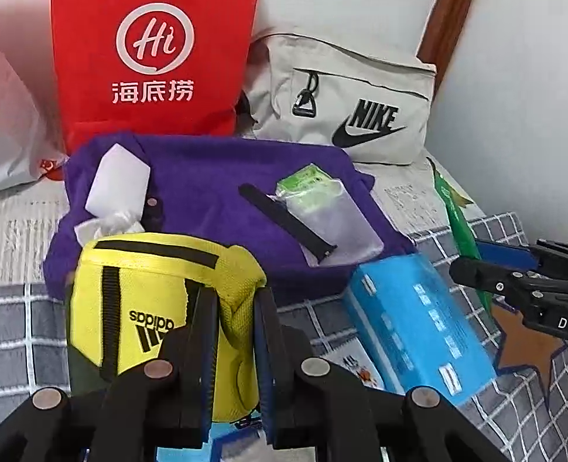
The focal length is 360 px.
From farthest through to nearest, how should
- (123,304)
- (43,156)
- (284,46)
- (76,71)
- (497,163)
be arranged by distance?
(497,163) > (284,46) > (43,156) > (76,71) > (123,304)

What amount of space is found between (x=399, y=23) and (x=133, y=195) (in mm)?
625

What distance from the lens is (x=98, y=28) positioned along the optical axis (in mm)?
289

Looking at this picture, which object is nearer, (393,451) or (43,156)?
(393,451)

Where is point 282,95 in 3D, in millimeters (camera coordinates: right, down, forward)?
(1, -182, 465)

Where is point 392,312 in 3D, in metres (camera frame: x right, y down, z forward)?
(0.094, 0.070, 0.295)

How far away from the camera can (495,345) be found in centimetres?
36.6

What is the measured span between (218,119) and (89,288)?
0.358 m

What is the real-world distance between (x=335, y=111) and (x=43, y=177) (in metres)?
0.391

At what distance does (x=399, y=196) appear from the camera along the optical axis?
20.51 inches

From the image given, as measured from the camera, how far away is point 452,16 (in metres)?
0.614

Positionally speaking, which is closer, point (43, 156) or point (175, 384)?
point (175, 384)

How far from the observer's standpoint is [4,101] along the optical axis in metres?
0.260

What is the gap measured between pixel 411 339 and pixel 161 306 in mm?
229

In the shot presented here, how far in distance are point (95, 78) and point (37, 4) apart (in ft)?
0.502

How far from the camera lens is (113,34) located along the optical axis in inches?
11.87

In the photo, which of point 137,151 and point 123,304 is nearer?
point 123,304

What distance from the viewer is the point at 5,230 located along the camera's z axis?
29.0 cm

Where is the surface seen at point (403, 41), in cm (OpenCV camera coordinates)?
(26.8, -39.3, 66.2)

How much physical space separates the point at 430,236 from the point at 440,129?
1.392ft

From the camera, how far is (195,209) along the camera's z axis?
0.379 meters

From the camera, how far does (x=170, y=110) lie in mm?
400

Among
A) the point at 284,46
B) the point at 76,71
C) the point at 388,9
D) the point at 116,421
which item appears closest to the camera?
the point at 116,421
